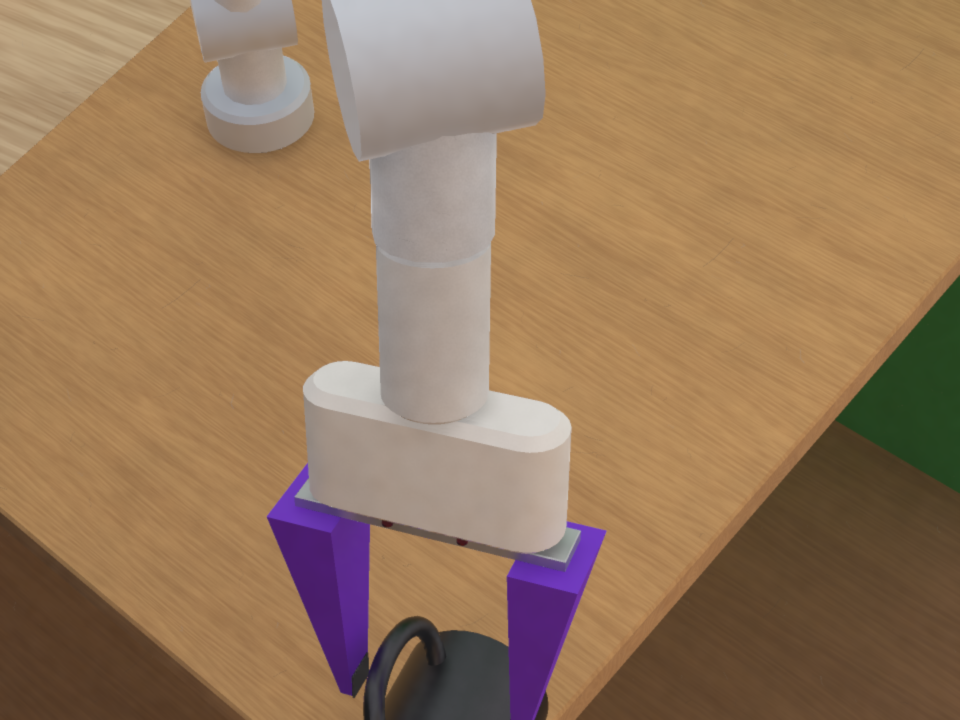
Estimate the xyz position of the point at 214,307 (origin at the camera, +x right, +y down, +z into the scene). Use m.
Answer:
(-0.177, -0.035, 1.007)

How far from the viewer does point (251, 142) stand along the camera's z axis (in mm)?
1087

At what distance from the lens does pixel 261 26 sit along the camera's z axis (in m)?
1.024

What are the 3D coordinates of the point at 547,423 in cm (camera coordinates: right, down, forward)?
(2.7, 2.5, 60.0)

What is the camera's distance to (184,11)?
47.46 inches

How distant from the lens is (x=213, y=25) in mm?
1014

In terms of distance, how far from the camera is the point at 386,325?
1.907 ft

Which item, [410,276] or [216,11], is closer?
[410,276]

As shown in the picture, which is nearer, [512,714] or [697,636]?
[512,714]

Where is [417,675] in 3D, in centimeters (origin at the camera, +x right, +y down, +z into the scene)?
(-3.1, 15.4, 73.9)

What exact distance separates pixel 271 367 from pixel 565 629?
0.391 m

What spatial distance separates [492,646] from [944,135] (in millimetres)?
567

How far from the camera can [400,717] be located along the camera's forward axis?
28.09 inches

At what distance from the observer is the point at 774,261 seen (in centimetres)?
102.1

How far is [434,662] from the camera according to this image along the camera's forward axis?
2.429 ft

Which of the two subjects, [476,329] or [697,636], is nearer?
[476,329]

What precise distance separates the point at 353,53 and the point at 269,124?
590 millimetres

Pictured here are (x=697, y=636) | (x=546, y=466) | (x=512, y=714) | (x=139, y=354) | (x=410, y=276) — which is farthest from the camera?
(x=697, y=636)

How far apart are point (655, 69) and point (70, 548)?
563mm

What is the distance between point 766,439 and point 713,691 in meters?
0.904

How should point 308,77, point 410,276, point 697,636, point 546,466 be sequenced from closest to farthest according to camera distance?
point 410,276 → point 546,466 → point 308,77 → point 697,636

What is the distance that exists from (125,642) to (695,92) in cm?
105.4

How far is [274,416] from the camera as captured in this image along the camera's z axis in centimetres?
94.8
